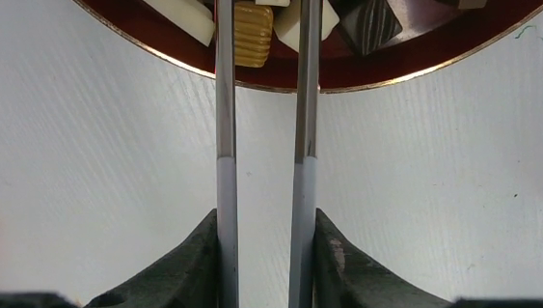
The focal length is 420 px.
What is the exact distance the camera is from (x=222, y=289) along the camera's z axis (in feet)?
0.340

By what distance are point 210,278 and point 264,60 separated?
0.132m

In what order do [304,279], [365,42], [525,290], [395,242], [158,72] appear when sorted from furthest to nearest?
[525,290] → [395,242] → [158,72] → [365,42] → [304,279]

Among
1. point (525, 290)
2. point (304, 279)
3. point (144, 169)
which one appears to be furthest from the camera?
point (525, 290)

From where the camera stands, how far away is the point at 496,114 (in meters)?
0.236

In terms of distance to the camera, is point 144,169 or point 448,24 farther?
point 144,169

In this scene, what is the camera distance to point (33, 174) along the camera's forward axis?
0.821 feet

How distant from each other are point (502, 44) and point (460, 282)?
16.8 cm

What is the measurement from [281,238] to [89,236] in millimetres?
126

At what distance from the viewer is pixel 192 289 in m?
0.080

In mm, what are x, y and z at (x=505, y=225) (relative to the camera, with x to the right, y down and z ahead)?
(154, 47, 272)

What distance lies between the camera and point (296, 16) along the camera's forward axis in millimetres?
185

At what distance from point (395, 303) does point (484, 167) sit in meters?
0.215

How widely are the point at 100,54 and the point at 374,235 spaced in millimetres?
197

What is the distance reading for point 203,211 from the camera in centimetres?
26.4

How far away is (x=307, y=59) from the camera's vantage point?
0.379ft

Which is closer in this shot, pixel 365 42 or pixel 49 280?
pixel 365 42

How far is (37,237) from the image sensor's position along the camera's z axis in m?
0.272

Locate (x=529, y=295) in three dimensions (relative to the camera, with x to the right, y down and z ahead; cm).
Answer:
(19.1, 10.5, 30.3)

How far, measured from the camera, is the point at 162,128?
23.8 centimetres

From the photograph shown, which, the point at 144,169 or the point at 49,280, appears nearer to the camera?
the point at 144,169

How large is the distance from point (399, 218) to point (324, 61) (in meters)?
0.119

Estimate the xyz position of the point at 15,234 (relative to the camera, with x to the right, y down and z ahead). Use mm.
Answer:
(-167, 52, 270)
